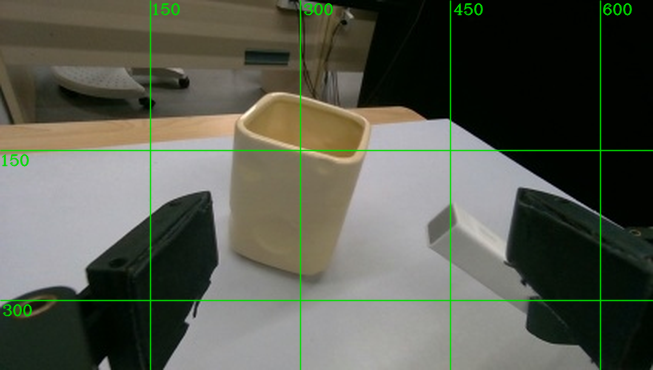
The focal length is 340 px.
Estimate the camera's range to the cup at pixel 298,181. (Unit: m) 0.202
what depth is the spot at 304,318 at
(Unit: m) 0.230
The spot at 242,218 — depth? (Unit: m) 0.230
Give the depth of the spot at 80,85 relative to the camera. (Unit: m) 1.479
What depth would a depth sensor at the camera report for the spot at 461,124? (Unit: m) 1.439
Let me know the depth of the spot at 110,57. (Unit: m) 1.194
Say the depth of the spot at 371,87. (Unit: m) 1.510
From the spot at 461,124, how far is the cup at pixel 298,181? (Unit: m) 1.398
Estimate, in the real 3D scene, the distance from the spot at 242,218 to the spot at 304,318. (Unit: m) 0.081
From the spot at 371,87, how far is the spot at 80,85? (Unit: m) 1.302
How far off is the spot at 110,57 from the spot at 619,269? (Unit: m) 1.485
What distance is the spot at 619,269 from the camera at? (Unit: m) 0.061
